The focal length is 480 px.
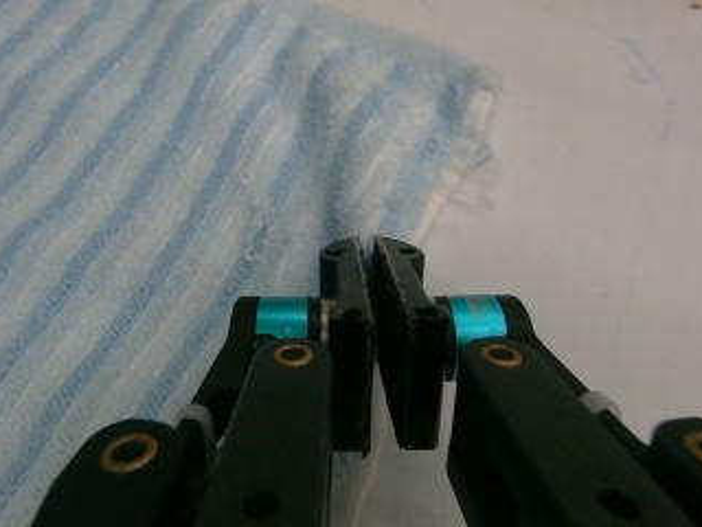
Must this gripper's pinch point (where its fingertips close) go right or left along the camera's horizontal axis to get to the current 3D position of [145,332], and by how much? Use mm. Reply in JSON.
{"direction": "left", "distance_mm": 50}

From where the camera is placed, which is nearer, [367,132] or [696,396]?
[696,396]

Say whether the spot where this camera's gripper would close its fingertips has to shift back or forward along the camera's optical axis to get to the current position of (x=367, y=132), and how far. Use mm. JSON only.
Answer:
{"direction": "forward", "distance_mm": 29}

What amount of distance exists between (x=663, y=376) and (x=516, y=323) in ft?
0.185

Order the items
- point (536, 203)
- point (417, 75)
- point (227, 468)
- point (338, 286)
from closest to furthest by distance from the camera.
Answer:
point (227, 468) → point (338, 286) → point (536, 203) → point (417, 75)

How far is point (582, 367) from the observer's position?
0.112m

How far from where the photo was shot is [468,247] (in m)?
0.125

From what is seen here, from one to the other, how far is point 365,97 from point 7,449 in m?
0.131

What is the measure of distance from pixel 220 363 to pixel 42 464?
5.8 cm

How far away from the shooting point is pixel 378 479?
97mm

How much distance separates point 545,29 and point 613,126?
0.145 ft

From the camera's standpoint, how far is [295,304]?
8.4 cm

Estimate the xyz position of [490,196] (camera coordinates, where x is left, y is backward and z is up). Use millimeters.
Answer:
(-38, -133, 18)

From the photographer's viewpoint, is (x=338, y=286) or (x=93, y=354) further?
(x=93, y=354)

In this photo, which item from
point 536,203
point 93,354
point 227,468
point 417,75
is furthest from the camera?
point 417,75

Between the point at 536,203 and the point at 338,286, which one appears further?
the point at 536,203

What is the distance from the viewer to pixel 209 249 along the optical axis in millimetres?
122

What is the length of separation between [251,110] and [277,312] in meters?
0.085

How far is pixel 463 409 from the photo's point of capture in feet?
0.231

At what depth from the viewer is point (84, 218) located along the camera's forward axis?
4.91 inches

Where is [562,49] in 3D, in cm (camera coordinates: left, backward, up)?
(-6.9, -16.0, 7.0)

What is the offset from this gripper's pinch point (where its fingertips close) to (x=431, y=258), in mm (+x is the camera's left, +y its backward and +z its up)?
(-19, -11, 8)

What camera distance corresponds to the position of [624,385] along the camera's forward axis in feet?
0.364

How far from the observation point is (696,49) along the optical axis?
16.2cm

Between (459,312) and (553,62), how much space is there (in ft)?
0.379

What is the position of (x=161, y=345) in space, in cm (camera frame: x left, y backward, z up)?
(4.5, -11.0, -1.9)

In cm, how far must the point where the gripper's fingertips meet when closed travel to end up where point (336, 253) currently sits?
1.7
